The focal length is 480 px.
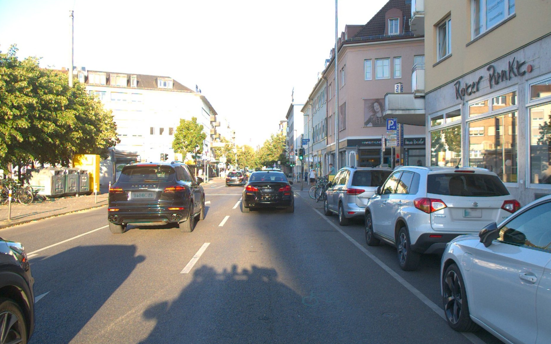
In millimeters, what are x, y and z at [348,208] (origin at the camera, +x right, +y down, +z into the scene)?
(2017, 954, 13092)

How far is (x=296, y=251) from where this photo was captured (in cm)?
903

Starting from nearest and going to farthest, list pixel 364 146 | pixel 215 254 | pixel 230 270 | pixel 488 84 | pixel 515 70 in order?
pixel 230 270 < pixel 215 254 < pixel 515 70 < pixel 488 84 < pixel 364 146

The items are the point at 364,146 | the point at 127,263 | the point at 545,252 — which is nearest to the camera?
the point at 545,252

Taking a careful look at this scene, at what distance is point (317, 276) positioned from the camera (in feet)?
23.1

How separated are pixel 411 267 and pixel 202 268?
10.7 feet

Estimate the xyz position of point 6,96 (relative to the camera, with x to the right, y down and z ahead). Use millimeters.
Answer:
(-12409, -3303, 22165)

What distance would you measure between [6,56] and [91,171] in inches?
369

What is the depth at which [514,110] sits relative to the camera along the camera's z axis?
12.7 metres

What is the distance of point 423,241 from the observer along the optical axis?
22.7ft

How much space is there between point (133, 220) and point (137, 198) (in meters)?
0.46

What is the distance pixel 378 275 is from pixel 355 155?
31482 millimetres

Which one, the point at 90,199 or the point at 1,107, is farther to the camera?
the point at 90,199

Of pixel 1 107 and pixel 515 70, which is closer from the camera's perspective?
pixel 515 70

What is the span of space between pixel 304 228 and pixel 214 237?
9.29 feet

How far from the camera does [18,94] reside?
22610 mm

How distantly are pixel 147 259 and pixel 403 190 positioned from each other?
4.51 meters

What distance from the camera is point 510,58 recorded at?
505 inches

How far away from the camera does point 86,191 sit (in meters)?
28.9

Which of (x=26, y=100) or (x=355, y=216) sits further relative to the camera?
(x=26, y=100)

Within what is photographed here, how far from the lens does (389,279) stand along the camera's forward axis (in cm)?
683

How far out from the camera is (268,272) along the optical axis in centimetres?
718

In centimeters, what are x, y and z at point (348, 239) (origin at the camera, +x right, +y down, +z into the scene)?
(162, 145, 1064)
